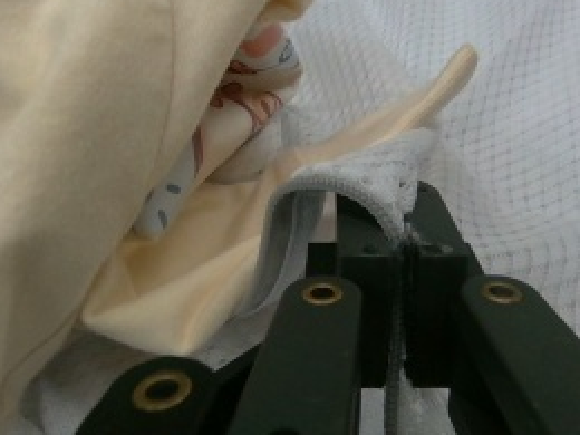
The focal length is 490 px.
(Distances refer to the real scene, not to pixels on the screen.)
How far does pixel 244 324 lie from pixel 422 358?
0.297 ft

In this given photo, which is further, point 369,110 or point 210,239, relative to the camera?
point 369,110

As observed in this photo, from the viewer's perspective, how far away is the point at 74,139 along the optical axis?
0.116 meters

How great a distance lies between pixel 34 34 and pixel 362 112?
0.135 m

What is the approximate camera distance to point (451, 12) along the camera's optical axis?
24.6 cm

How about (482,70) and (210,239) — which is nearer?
(210,239)

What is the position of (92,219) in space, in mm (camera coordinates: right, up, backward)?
(-41, 0, -108)

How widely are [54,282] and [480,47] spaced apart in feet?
0.678

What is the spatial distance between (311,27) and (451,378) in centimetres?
23.6

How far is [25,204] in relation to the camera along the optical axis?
11.3 cm

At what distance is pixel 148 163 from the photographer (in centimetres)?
13.1

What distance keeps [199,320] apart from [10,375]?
40 millimetres

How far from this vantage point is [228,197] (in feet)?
0.629

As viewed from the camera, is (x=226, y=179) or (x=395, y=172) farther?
(x=226, y=179)

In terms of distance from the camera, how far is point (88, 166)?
0.119m

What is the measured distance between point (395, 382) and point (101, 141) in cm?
8.6

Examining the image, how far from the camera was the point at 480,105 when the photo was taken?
199mm

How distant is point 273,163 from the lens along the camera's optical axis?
201 millimetres

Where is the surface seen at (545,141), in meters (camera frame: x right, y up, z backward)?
(0.101, 0.030, -0.179)

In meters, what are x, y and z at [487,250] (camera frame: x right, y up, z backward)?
(0.067, -0.011, -0.157)

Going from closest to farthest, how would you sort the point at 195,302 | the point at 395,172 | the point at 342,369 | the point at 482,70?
the point at 342,369 → the point at 395,172 → the point at 195,302 → the point at 482,70

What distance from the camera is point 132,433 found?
5.6 centimetres

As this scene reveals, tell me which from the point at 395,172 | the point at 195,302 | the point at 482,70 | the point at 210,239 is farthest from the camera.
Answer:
the point at 482,70
